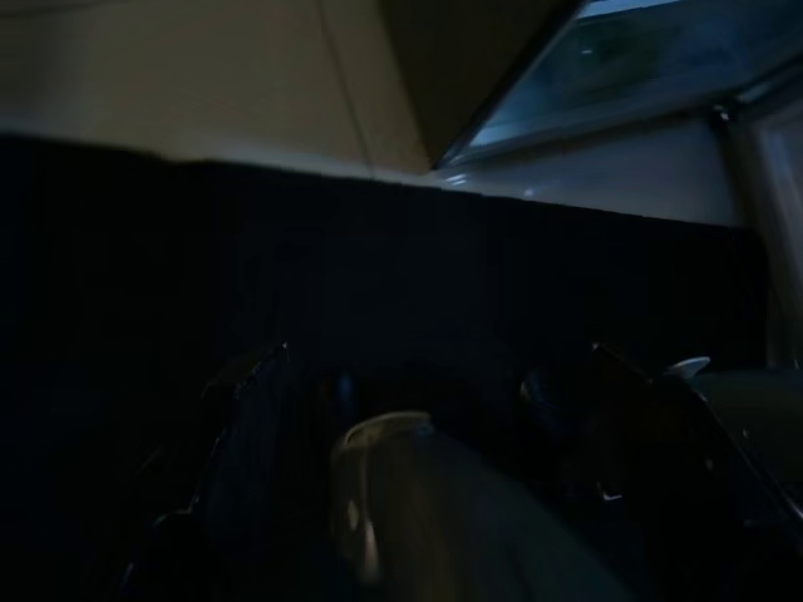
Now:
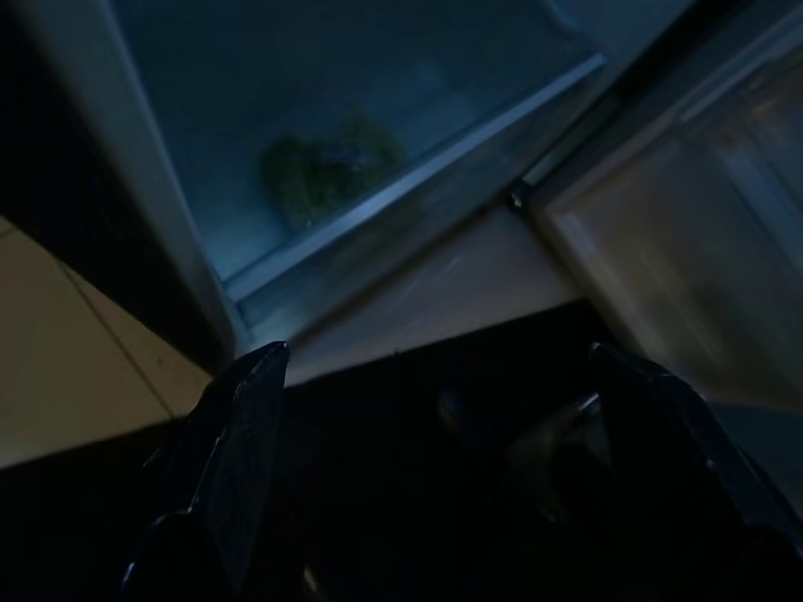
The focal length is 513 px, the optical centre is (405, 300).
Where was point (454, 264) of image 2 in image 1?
[644, 153]
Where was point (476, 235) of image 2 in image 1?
[671, 134]
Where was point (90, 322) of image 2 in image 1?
[334, 83]
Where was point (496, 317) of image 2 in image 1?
[667, 215]
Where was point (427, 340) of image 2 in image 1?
[601, 211]
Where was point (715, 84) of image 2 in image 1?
out of view
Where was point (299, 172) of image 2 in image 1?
out of view
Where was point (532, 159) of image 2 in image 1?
[764, 67]
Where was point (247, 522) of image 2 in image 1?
on the gripper
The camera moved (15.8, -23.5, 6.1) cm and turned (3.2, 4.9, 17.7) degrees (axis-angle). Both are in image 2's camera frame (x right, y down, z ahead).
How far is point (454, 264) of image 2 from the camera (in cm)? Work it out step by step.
Same point in image 1: (644, 153)
Lens distortion: small
Without the rotation = (644, 153) rotated by (-3.2, -4.9, -17.7) degrees = (541, 131)
Shift in y = 131 − 264 = -133 px
Pixels from centre = 131 − 300 = -169 px
Depth = (focal length × move down − pixels from centre × move ahead) / shift = (513 × (-23.5) − (-169) × 6.1) / (-133) = (-12055.5 − (-1030.9)) / (-133) = -11024.6 / (-133) = 82.9 cm
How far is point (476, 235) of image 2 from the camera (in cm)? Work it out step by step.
Same point in image 1: (671, 134)
Lens distortion: small
Without the rotation = (671, 134) rotated by (-3.2, -4.9, -17.7) degrees = (559, 108)
Shift in y = 108 − 235 = -127 px
Pixels from centre = 108 − 300 = -192 px
Depth = (focal length × move down − pixels from centre × move ahead) / shift = (513 × (-23.5) − (-192) × 6.1) / (-127) = (-12055.5 − (-1171.2)) / (-127) = -10884.3 / (-127) = 85.7 cm
